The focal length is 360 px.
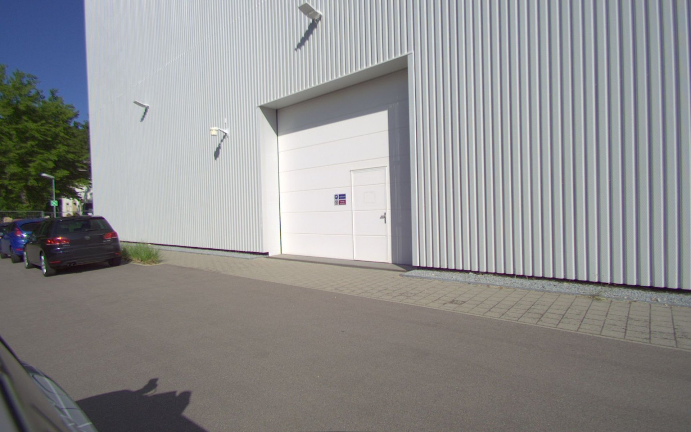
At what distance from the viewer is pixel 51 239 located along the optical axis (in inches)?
353

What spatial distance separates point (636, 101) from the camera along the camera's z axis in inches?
197

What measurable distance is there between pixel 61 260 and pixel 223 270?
4060 mm

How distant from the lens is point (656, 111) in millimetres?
4839

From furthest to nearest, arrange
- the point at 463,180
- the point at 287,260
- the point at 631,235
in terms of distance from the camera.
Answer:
the point at 287,260 → the point at 463,180 → the point at 631,235

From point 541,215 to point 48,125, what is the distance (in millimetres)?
41831

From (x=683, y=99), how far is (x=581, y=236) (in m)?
2.13

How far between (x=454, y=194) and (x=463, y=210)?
34cm

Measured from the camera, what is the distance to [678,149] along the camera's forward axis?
15.5 feet

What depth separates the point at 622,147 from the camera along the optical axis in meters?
5.09

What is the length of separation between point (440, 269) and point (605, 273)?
2.66 metres

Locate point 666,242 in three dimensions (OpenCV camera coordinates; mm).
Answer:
(4387, 367, 4822)

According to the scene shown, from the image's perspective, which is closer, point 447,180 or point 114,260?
point 447,180

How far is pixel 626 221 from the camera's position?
5.10 metres

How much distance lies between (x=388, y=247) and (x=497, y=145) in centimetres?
339

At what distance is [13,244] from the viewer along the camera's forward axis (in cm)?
1212

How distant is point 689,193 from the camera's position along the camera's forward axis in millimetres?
4691

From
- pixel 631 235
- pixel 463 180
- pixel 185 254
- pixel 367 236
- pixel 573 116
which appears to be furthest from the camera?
pixel 185 254

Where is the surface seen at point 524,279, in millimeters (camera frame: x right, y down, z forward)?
(3063, 1040, 5955)

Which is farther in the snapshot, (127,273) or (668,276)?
(127,273)

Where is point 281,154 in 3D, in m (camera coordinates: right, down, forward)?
(-1.80, -1.77, 10.96)

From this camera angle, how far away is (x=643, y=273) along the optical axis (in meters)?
5.00

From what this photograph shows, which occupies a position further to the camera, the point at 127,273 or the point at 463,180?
the point at 127,273
